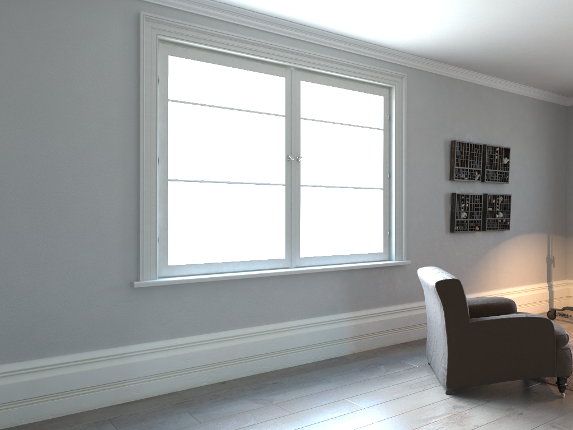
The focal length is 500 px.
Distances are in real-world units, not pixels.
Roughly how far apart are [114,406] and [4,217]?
1346 millimetres

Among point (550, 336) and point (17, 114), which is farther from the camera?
point (550, 336)

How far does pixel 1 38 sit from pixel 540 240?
6.02m

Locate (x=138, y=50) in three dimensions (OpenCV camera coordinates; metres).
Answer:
(-0.99, -1.08, 3.31)

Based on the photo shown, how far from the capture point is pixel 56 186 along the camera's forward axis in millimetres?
3020

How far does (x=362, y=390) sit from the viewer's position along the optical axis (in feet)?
11.3

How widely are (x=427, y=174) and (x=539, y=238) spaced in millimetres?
2221

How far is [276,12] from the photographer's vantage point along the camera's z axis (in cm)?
374

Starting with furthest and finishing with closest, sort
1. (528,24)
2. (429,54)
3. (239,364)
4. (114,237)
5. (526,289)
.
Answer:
(526,289) > (429,54) > (528,24) > (239,364) > (114,237)

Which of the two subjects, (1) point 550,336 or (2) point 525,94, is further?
(2) point 525,94

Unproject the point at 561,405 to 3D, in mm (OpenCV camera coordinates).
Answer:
(1758, 1238, 3172)

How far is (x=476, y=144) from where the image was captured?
5.33m

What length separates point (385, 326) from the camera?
457 centimetres

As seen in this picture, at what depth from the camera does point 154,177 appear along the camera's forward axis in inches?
132

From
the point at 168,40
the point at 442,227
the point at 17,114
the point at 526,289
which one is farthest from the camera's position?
the point at 526,289

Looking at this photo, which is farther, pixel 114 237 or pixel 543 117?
pixel 543 117

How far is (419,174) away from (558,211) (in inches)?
107

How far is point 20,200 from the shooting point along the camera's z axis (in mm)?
2909

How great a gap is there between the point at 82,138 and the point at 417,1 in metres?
2.48

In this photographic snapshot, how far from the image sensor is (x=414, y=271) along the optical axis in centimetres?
487

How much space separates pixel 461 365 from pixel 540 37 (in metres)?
2.88

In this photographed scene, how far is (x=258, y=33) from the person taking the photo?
385cm

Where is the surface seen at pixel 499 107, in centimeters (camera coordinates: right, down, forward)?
(244, -120, 569)
